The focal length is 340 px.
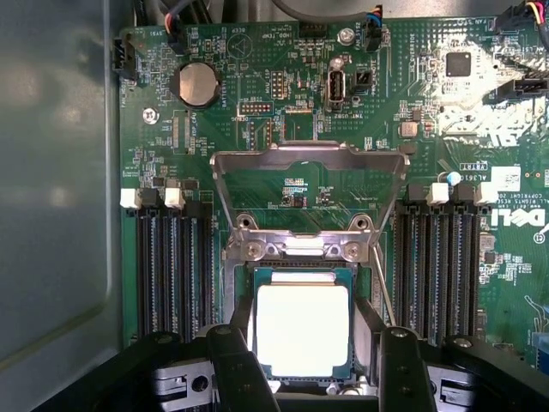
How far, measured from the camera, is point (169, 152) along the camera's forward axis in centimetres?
16.5

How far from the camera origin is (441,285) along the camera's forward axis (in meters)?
0.156

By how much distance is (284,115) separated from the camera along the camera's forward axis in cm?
16.1

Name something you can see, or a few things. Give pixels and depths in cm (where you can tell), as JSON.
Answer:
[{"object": "cpu cover", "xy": [309, 158]}, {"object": "green motherboard", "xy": [257, 51], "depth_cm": 16.0}, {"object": "pale square cpu", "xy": [304, 339], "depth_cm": 14.3}, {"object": "coin battery", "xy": [195, 84], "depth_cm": 15.8}, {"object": "thin metal lever", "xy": [386, 293], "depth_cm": 15.3}]

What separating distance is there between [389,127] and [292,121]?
0.148ft

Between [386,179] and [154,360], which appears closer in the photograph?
[154,360]

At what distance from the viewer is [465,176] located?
0.156 m

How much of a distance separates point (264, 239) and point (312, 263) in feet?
0.082

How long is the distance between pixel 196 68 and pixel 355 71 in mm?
73

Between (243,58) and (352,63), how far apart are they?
5.2cm

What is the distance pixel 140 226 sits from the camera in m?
0.162

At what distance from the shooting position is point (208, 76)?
15.7cm

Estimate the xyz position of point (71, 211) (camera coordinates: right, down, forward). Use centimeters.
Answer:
(-8.2, 0.1, 13.6)

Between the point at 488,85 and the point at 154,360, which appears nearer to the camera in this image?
the point at 154,360

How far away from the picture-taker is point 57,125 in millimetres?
128

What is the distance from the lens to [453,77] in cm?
15.5

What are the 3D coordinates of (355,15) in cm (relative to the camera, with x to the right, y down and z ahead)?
(3.7, -8.9, 15.3)
